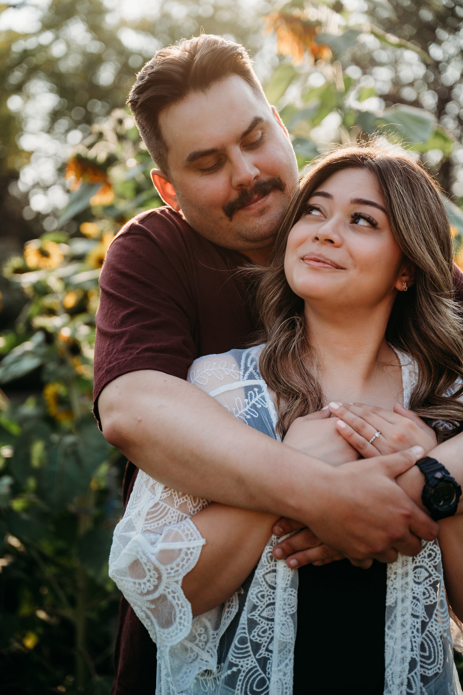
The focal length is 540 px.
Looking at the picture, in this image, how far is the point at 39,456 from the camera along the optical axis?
2.46 meters

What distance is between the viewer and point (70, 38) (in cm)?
1502

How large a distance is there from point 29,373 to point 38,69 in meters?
10.0

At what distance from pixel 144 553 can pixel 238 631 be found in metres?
0.30

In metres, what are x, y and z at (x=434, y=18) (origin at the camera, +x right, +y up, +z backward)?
(1.75, 2.84, -4.64)

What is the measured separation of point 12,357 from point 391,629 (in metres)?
2.04

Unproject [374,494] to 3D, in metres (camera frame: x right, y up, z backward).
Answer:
(0.32, -0.33, -1.22)

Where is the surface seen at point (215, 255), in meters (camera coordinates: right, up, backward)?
(-0.06, 0.32, -1.89)

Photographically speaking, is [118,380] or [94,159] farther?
[94,159]

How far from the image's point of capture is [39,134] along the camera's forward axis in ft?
49.2

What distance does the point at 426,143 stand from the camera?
2.94m

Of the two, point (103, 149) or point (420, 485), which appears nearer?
point (420, 485)

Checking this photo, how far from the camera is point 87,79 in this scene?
15.3 m

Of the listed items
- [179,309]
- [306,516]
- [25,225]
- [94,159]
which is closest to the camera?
[306,516]

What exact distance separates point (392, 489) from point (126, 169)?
254 cm

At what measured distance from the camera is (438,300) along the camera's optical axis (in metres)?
1.72

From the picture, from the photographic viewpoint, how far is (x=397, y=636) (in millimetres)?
1314

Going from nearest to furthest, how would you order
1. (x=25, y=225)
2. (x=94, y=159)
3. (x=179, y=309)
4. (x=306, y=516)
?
(x=306, y=516), (x=179, y=309), (x=94, y=159), (x=25, y=225)

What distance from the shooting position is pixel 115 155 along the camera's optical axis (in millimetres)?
2875

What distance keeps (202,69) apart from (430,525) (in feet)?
5.15

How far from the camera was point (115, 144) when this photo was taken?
2.89 m

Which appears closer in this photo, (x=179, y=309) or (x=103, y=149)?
(x=179, y=309)

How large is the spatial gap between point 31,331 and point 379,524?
2.73 metres
